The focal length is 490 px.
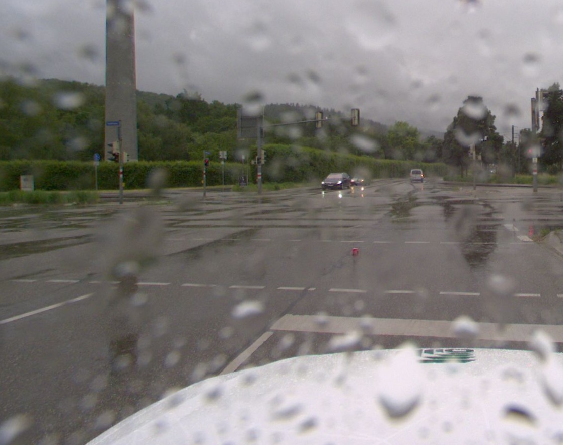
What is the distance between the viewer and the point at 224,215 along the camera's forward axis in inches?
724

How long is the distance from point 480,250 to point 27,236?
1171cm

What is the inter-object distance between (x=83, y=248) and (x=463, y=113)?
47.3 m

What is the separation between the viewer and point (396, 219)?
1431cm

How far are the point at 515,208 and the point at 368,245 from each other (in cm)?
915

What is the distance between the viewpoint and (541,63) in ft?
22.7

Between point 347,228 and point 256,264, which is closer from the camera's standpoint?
point 256,264

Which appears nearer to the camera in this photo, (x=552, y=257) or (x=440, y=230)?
(x=552, y=257)

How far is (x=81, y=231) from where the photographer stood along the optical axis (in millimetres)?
15362

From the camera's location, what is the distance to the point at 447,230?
1122cm

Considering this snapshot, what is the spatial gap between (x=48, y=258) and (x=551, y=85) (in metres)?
42.1

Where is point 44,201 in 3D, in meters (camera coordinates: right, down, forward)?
(-11.64, -1.34, 30.48)

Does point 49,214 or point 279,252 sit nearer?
point 279,252

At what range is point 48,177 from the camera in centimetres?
5041

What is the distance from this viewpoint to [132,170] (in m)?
51.7

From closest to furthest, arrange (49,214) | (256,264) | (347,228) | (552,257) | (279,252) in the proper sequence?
(552,257) < (256,264) < (279,252) < (347,228) < (49,214)

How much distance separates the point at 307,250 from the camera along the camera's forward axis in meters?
9.40

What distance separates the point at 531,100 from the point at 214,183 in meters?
37.6

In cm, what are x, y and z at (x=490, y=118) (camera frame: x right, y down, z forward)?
(2215, -1083, 4797)

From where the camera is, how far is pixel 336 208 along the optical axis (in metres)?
19.4

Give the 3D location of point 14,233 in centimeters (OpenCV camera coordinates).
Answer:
(-670, 17, 1591)

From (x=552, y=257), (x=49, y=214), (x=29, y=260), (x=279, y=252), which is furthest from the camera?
(x=49, y=214)

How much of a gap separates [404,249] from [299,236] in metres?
3.16
